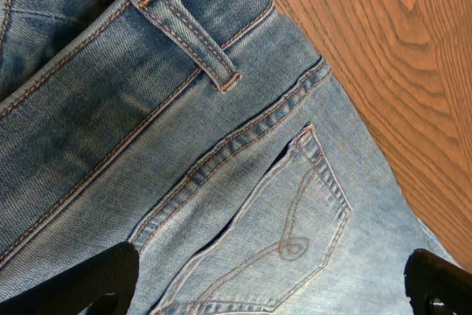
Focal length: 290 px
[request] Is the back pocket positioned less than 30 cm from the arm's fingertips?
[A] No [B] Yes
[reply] [B]
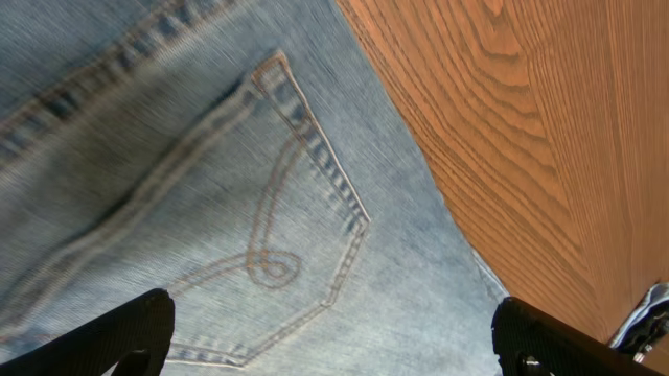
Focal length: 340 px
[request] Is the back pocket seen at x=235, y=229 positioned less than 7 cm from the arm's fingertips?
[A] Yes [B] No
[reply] [B]
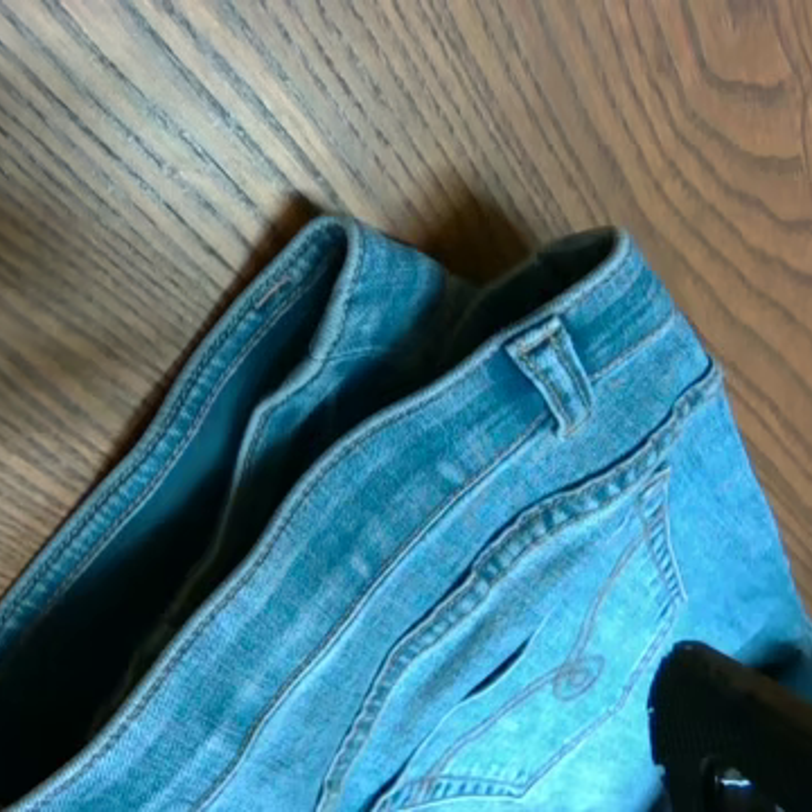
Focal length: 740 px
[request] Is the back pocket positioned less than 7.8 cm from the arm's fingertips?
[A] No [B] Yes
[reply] [A]
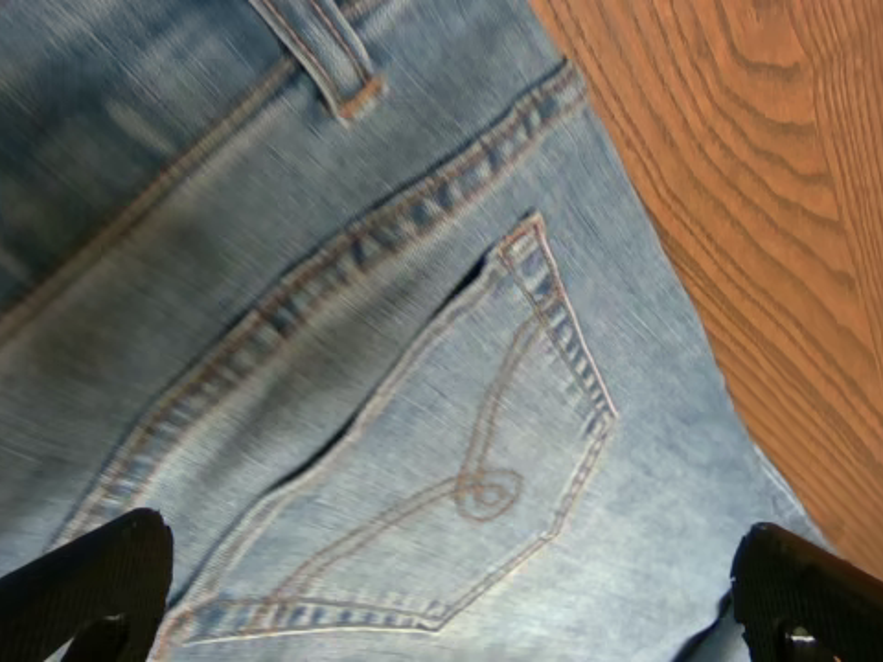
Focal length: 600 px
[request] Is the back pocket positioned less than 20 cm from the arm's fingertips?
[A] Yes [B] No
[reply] [A]
